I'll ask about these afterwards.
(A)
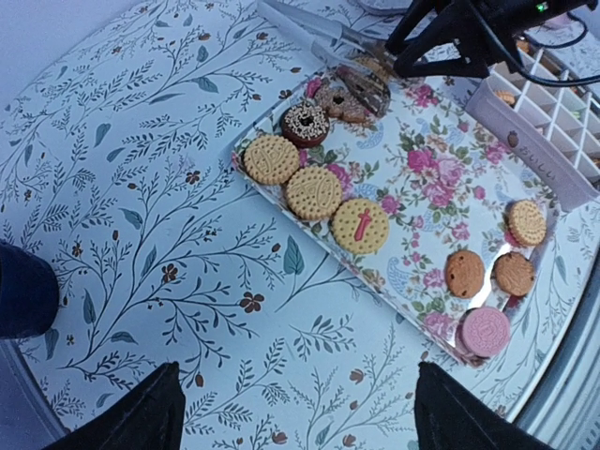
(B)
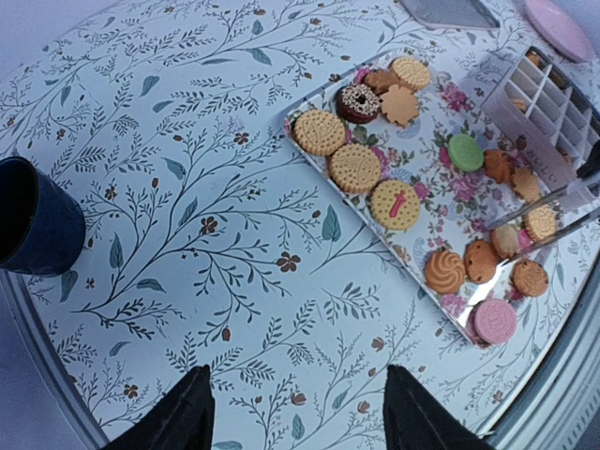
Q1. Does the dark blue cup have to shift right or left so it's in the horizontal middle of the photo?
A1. right

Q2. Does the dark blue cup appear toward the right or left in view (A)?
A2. left

